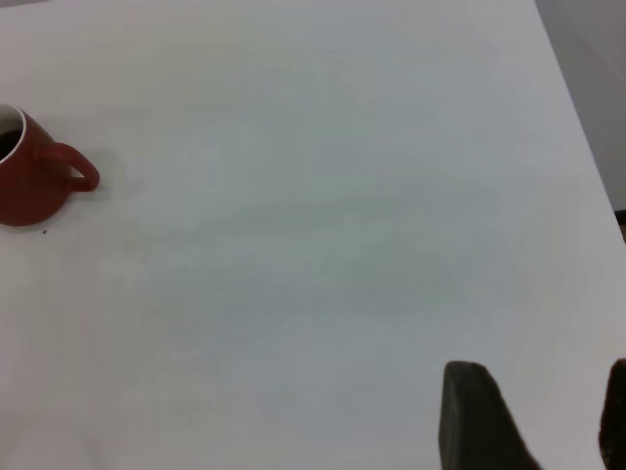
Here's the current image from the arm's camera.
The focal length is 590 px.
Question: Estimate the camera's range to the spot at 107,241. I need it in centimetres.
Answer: 56.4

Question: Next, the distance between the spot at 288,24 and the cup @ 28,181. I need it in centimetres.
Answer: 33.1

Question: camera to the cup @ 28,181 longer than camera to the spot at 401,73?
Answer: No.

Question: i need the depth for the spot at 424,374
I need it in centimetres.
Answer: 47.8

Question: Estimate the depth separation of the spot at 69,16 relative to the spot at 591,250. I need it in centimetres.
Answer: 20.1

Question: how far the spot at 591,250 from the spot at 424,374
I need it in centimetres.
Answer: 18.5

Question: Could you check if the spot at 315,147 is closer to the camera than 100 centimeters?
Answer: Yes.

